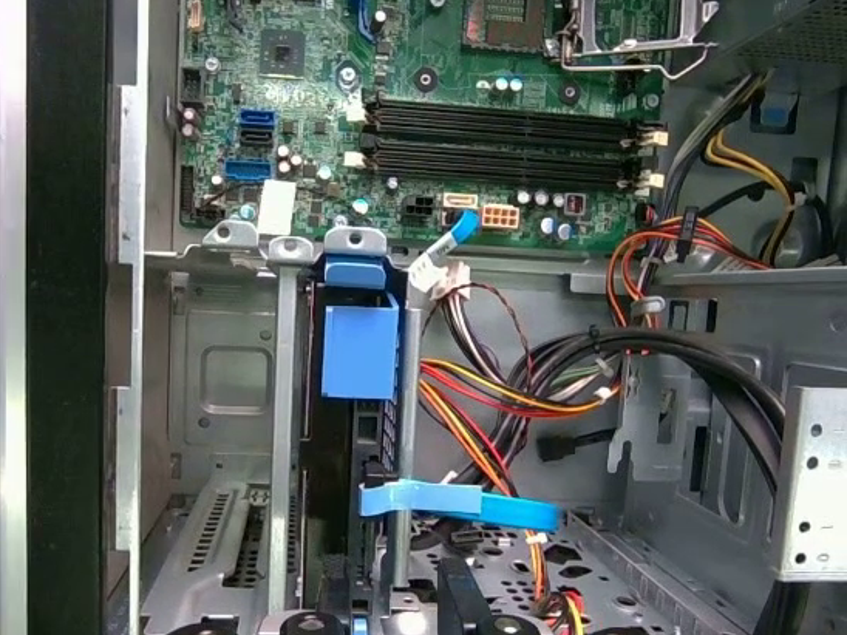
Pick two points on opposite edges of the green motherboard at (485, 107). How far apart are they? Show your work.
True span ≈ 23.9 cm
Endpoints: (180, 93), (657, 116)
Span in the image = √((657 − 180)² + (116 − 93)²) = 478 px
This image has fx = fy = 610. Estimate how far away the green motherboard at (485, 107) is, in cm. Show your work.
Depth = focal length × true span / span in the image = 610 × 23.9 / 478 = 30.5 cm
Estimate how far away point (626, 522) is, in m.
0.331
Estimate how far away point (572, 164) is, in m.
0.306
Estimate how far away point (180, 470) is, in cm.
32.2
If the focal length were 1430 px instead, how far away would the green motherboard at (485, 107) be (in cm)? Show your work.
Depth = focal length × true span / span in the image = 1430 × 23.9 / 478 = 71.5 cm
